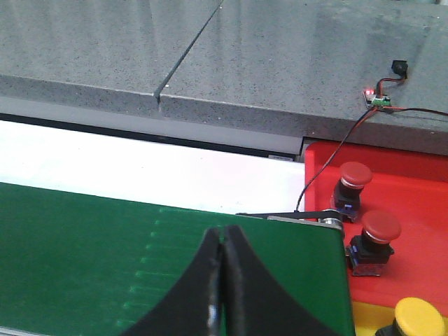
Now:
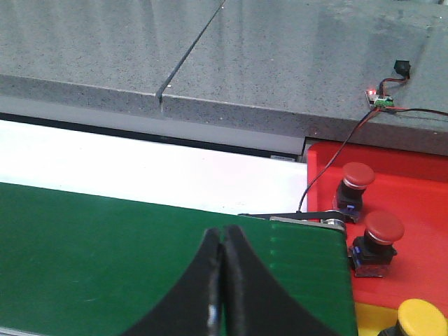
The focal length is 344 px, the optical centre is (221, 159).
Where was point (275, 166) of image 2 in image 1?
[273, 166]
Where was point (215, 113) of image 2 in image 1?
[213, 113]
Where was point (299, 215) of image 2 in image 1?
[297, 214]
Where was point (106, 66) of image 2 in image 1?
[104, 66]
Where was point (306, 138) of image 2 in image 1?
[304, 138]
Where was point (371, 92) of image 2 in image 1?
[368, 91]
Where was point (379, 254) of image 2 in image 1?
[376, 253]
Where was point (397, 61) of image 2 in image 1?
[394, 61]
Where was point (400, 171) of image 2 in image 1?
[397, 171]
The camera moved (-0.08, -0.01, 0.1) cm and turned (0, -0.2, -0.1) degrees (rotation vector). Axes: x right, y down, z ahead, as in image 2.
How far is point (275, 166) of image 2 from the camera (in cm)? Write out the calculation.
Same point in image 1: (273, 166)
Lens distortion: small
Without the rotation = (273, 166) rotated by (0, 0.2, 0.1) degrees = (274, 166)
Parallax in x = 274 - 275 = -1 px, too small to triangulate
Estimated depth ~ 53.5 cm
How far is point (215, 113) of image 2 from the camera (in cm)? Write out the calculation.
Same point in image 1: (213, 113)
Lens distortion: small
Without the rotation = (213, 113) rotated by (0, 0.2, 0.1) degrees = (214, 113)
Parallax in x = 214 - 215 = -1 px, too small to triangulate
Estimated depth ~ 50.5 cm
